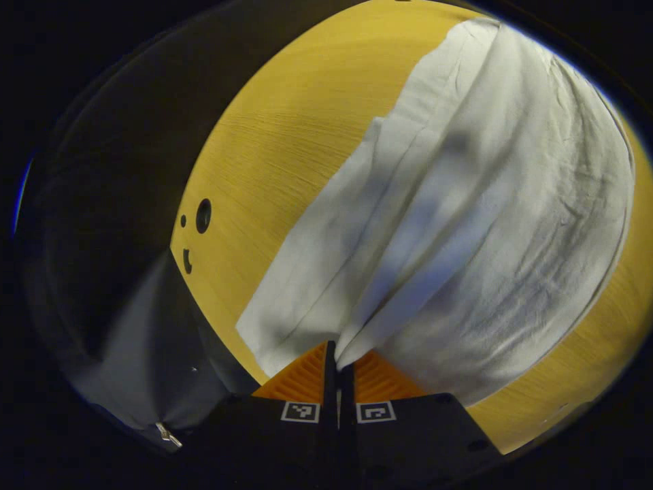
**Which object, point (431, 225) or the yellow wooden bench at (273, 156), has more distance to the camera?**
The yellow wooden bench at (273, 156).

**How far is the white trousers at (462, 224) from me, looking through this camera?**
~3.8 in.

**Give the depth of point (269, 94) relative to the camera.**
~9.1 in.

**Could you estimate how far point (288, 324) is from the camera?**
~6.7 in.

